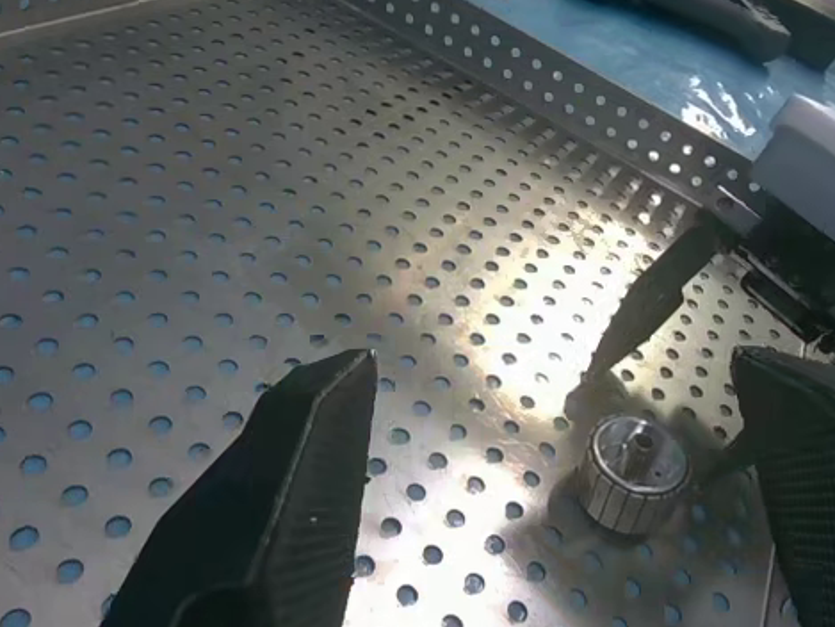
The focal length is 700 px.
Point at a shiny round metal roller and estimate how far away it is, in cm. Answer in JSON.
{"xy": [636, 467], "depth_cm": 23.1}
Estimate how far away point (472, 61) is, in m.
0.43
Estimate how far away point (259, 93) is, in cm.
34.4
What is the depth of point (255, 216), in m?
0.28
